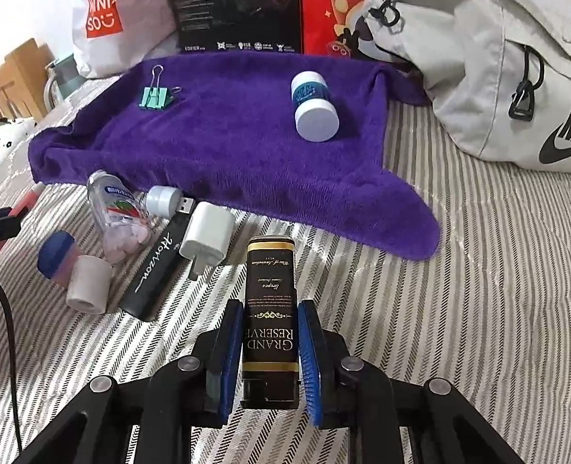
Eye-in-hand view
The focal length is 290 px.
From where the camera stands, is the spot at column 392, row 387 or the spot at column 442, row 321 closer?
the spot at column 392, row 387
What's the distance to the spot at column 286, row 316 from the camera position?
11.4 centimeters
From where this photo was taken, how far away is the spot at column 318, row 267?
17.7 centimeters
